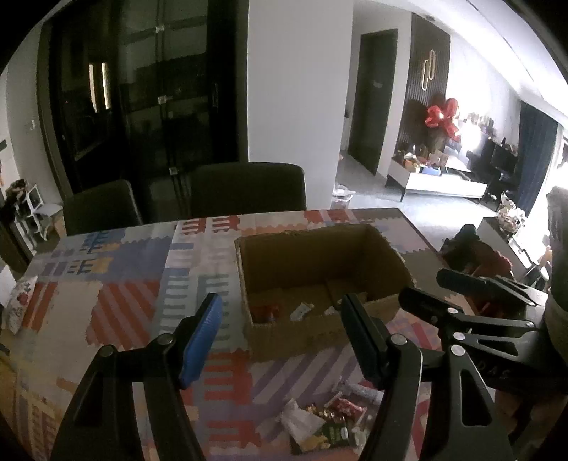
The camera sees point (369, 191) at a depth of 233.9 cm.
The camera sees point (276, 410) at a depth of 26.0 cm.
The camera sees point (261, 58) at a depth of 86.4 cm.
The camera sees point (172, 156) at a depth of 124.7 cm.
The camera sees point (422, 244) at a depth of 56.0 cm.
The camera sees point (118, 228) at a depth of 56.9 cm.
